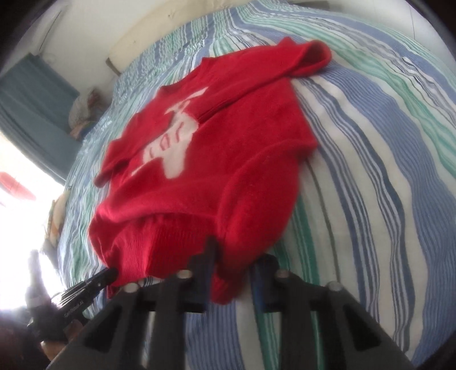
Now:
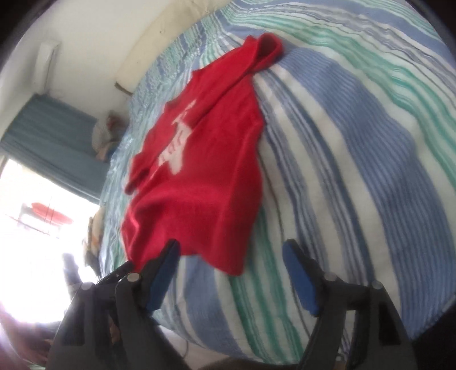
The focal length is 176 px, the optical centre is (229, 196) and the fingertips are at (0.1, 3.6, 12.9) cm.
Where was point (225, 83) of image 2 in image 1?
[253, 79]
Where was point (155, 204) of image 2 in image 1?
[137, 208]
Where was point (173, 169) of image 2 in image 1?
[168, 170]
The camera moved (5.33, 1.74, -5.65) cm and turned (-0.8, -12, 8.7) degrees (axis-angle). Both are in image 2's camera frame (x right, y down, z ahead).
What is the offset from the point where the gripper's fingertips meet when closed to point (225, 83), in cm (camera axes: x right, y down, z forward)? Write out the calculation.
Match in image 1: (253, 79)
Lens distortion: large, but it mostly cancels out here
With the camera's turn undone = (253, 79) rotated by (0.8, 12, -8.7) degrees = (273, 65)
Disparity in x = 273 - 225 = 48 px
Pixels from centre = 273 - 229 = 44 px
Depth = (focal length * move right - pixels from centre * move ahead) / disparity = (176 * 5.33 - 44 * (-5.65)) / 48 = (938.08 - (-248.6)) / 48 = 1186.68 / 48 = 24.7 cm
Right of the camera ≈ -0.8 cm
Down from the camera ≈ -18.6 cm
Offset = (right, down, depth) - fingertips = (-0.8, -18.6, 24.7) - (0.1, 3.6, 12.9) = (-0.9, -22.2, 11.8) cm
If I closed now, would that point be between the fingertips? no
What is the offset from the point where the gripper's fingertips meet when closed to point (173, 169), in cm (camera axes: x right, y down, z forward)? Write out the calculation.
Match in image 1: (168, 170)
Lens distortion: small
With the camera's turn undone = (168, 170) rotated by (0.8, 12, -8.7) degrees = (204, 175)
Disparity in x = 204 - 173 = 31 px
Pixels from centre = 204 - 229 = -25 px
Depth = (focal length * move right - pixels from centre * move ahead) / disparity = (176 * 5.33 - (-25) * (-5.65)) / 31 = (938.08 - 141.25) / 31 = 796.83 / 31 = 25.7 cm
Right of the camera ≈ -8.6 cm
Down from the camera ≈ -4.1 cm
Offset = (right, down, depth) - fingertips = (-8.6, -4.1, 25.7) - (0.1, 3.6, 12.9) = (-8.7, -7.7, 12.8) cm
If I closed now, would that point be between the fingertips? no
